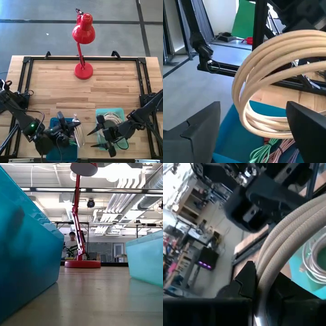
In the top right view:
Prompt: Verify: TCP axis passes within 0.04m of the coil @ column 298, row 50.
Response: No

Prompt: Robot, how far forward along the approach axis is the coil @ column 298, row 50 from your fingertips? Give it in metres. Just the number.
Response: 0.025

